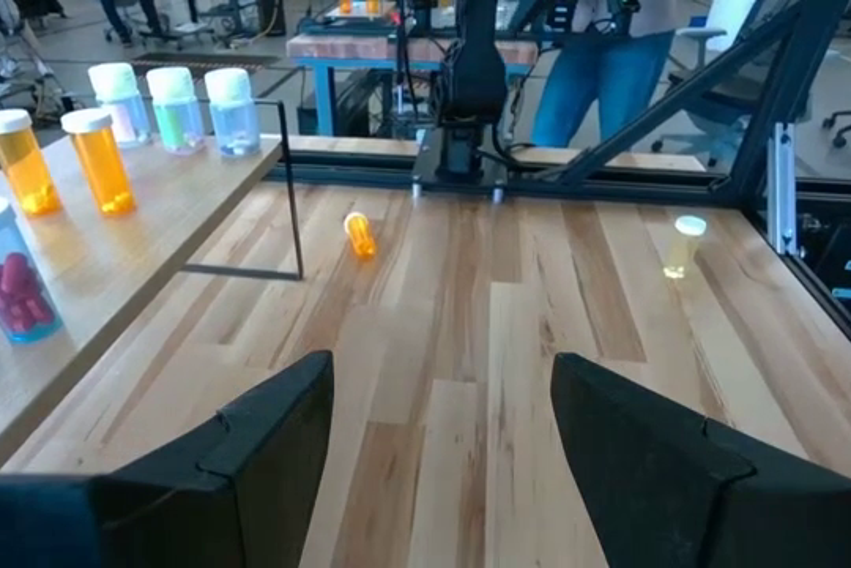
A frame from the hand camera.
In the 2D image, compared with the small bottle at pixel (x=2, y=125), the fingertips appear lower.
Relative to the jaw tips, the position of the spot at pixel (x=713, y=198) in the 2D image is higher.
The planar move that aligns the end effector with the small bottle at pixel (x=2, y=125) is 0.253 metres left and 0.044 metres up.
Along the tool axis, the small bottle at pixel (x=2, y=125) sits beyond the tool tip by 0.220 metres.
